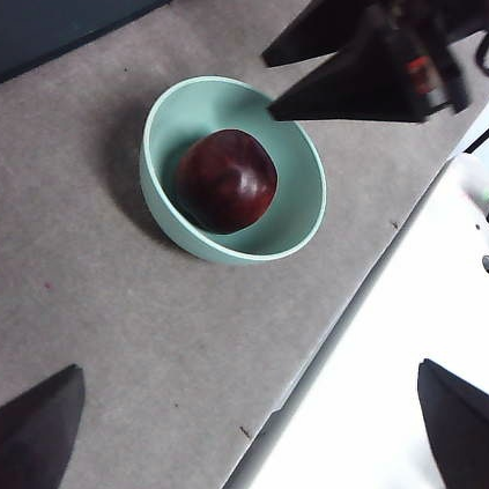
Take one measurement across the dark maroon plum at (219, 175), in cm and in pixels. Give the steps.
Actual span ≈ 5.8 cm
Opposite edges: (191, 147), (260, 216)
Span in the image = √((260 - 191)² + (216 - 147)²) = 98 px
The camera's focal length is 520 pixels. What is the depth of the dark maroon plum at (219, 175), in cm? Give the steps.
Depth = focal length × actual span / span in the image = 520 × 5.8 / 98 = 30.8 cm
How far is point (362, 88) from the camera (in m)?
0.279
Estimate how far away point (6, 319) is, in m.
0.271
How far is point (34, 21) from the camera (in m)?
0.333
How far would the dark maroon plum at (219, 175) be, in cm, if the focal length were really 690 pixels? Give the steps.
Depth = focal length × actual span / span in the image = 690 × 5.8 / 98 = 40.8 cm
